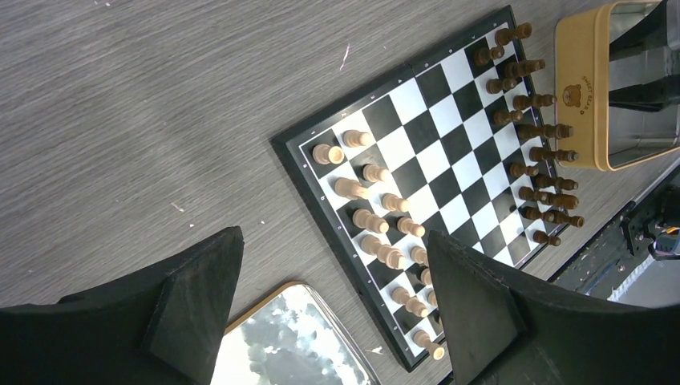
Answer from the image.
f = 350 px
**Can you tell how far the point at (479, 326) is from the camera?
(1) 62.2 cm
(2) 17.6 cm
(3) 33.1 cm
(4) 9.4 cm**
4

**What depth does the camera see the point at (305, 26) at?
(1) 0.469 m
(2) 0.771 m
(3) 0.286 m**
3

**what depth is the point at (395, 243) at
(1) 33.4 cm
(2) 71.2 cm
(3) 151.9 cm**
1

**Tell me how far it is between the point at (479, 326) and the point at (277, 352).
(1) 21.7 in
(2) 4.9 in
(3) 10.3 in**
3

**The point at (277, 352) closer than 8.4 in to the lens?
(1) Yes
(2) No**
2

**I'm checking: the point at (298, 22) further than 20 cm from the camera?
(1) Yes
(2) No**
1

